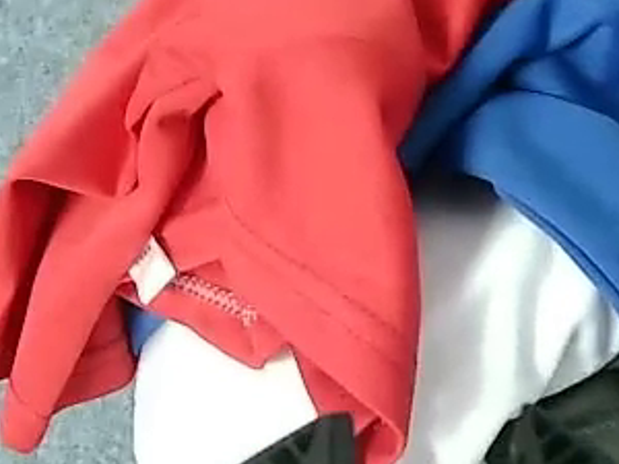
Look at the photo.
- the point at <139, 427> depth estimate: 0.302 meters.
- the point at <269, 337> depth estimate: 0.238 meters.
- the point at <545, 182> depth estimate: 0.225 meters.
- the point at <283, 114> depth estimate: 0.221 meters.
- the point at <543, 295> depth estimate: 0.226 meters.
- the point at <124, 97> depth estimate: 0.285 meters.
